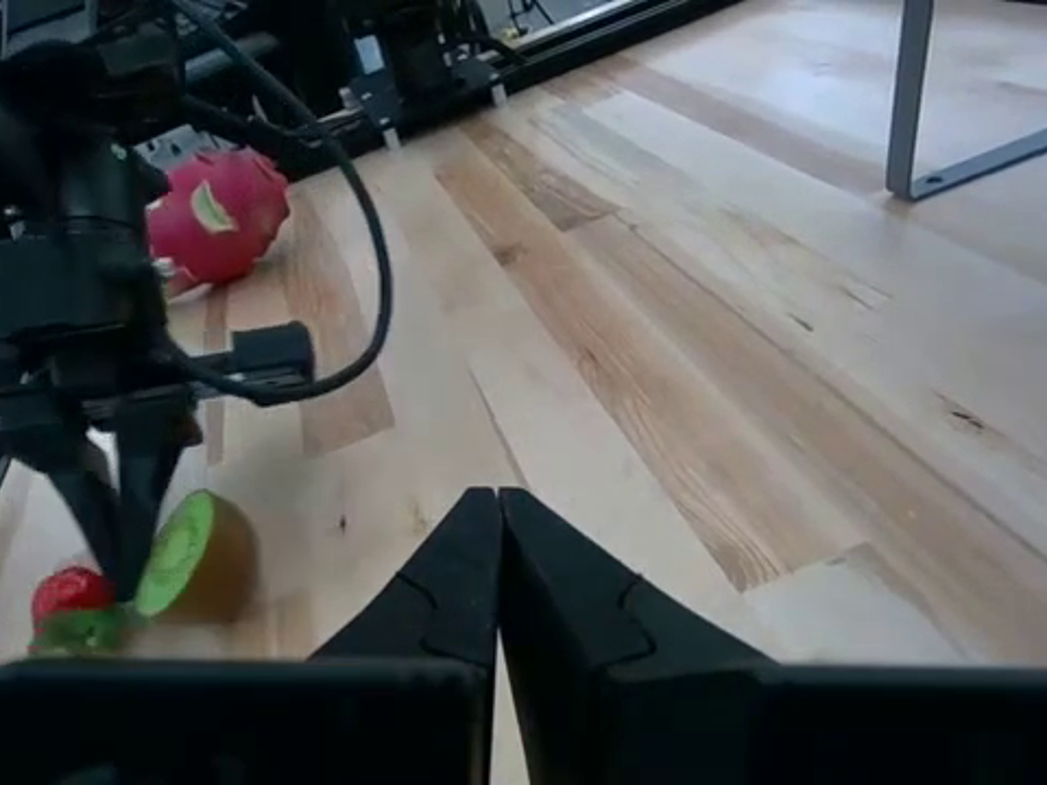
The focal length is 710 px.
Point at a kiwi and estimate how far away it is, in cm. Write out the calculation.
Pixel: (199, 574)
Endpoints: (184, 617), (226, 502)
Span in the image = sqrt((226 - 184)**2 + (617 - 502)**2) = 122 px
Real span ~ 4.4 cm
Distance from the camera = focal length * real span / span in the image = 710 * 4.4 / 122 = 25.6 cm
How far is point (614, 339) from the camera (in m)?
0.338
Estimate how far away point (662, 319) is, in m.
0.339
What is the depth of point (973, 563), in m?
0.204
